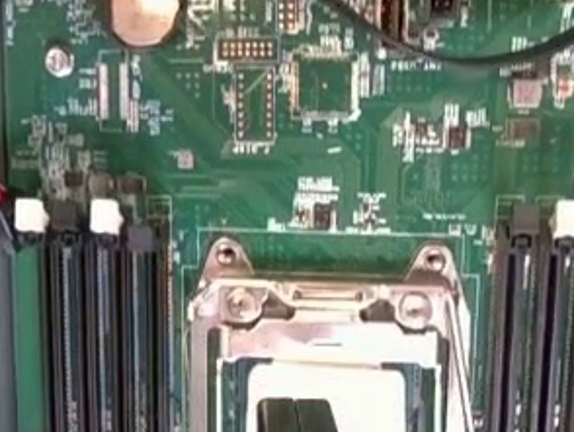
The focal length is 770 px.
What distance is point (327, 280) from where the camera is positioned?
210mm

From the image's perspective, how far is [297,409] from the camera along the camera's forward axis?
0.151m

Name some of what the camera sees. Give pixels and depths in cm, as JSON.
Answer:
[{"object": "metal-framed socket", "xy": [221, 313], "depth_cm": 21.3}, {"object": "cpu", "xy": [371, 415], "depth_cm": 21.0}, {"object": "green circuit board", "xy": [391, 131], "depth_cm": 20.7}]

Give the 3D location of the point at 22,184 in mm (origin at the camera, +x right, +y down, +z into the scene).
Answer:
(-76, -9, 216)

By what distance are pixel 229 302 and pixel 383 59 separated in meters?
0.077

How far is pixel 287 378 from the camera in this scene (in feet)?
0.690

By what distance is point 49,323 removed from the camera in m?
0.218

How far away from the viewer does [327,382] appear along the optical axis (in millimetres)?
210

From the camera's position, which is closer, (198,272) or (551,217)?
(551,217)

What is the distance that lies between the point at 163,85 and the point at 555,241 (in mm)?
110

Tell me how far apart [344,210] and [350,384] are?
0.154 ft

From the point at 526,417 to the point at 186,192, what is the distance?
0.366ft

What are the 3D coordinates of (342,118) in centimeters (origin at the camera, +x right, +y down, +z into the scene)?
(1.5, -2.6, 20.7)

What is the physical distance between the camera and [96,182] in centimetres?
21.3

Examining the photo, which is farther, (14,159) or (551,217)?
(14,159)

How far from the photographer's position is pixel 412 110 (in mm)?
206

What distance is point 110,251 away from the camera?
209 mm
